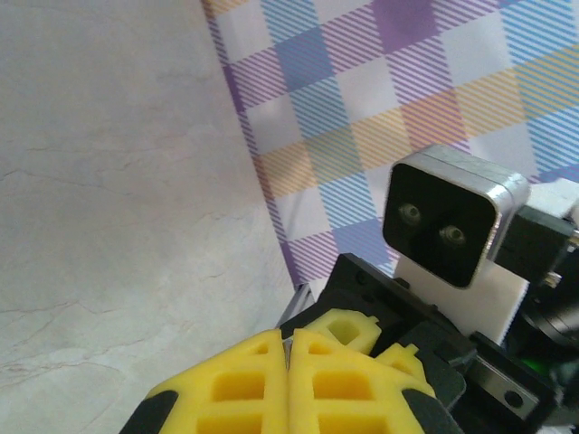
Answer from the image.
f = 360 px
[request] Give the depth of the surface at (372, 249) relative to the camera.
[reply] 661 mm.
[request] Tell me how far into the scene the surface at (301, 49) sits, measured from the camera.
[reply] 625 mm.
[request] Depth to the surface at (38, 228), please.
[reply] 211 mm.
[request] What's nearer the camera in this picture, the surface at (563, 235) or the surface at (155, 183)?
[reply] The surface at (563, 235).
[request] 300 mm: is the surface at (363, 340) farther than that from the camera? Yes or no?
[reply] No.
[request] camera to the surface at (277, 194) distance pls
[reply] 686 mm.
